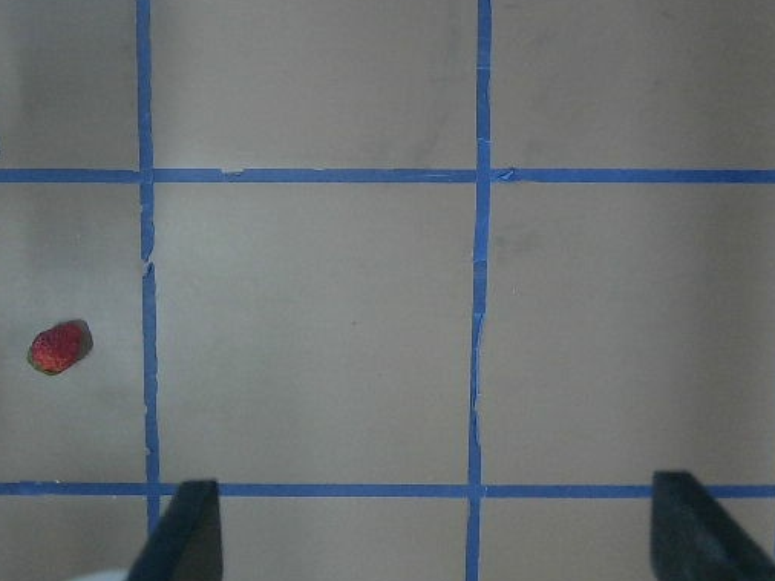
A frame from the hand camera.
### With 22 cm more along my pointing direction, would I still be short of the small red strawberry at (63, 345)?
yes

### Is the small red strawberry at (63, 345) right of the gripper or left of it?
My answer: left.

